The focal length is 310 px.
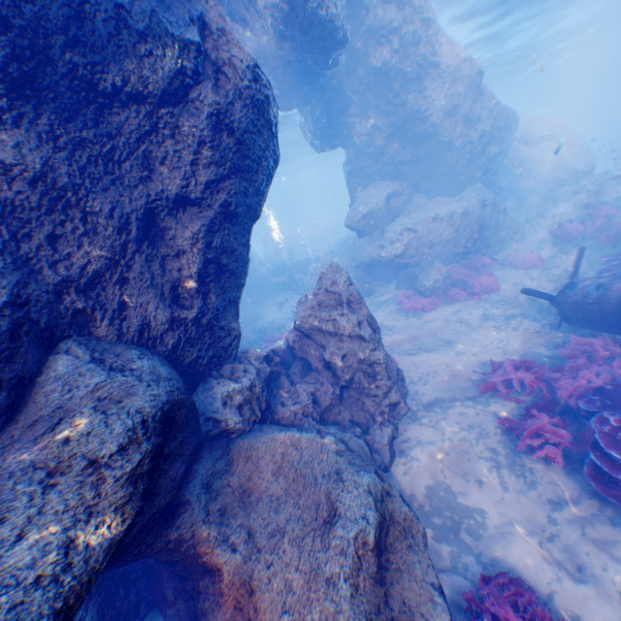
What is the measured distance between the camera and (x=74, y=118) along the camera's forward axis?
3.97 meters

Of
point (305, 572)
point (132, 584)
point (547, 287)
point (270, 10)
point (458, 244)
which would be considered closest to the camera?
point (305, 572)

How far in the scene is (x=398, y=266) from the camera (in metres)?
15.3

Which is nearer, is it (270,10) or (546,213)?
(270,10)

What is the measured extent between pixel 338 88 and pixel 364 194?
4895mm

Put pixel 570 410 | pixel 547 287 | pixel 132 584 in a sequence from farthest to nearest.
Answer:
pixel 547 287 > pixel 570 410 > pixel 132 584

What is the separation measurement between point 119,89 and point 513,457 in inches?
365

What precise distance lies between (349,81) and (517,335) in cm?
1268

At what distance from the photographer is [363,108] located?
48.2 feet

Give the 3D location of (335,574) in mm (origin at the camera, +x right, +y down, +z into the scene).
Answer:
(290, 3095, 3635)

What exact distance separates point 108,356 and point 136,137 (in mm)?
3177

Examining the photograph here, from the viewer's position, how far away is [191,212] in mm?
5176

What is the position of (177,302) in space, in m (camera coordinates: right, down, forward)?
(-2.18, -0.13, 5.07)

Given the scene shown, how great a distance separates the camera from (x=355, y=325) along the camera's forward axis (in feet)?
22.9

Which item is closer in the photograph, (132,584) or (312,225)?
(132,584)

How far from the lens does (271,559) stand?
3.98 metres

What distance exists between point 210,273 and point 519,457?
708cm

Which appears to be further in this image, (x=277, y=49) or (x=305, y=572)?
(x=277, y=49)

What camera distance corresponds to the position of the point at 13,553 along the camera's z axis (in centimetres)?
223

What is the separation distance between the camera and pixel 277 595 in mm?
3660

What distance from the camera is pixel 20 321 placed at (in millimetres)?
3307

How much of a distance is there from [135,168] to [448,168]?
50.3 ft

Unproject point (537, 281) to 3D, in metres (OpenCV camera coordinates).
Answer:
(9.28, -1.17, 12.72)
